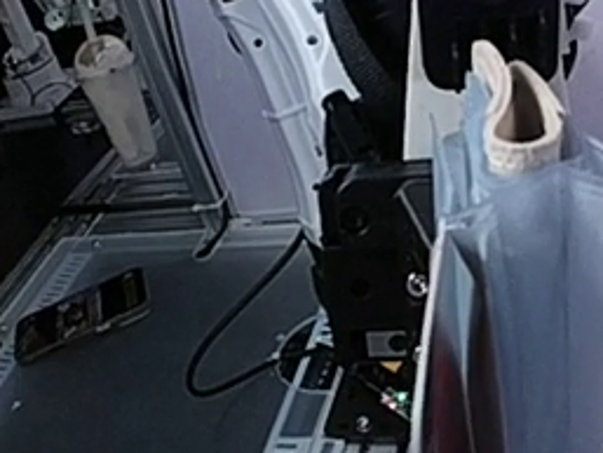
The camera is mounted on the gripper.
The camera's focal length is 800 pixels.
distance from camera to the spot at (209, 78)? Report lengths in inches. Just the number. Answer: 32.8
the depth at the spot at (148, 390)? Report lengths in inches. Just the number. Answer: 28.9
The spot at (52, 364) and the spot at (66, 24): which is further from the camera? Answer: spot at (66, 24)
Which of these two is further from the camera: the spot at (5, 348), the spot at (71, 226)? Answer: spot at (71, 226)
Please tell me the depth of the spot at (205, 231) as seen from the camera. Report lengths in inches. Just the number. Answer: 36.5
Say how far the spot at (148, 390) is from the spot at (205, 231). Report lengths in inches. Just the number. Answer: 9.7
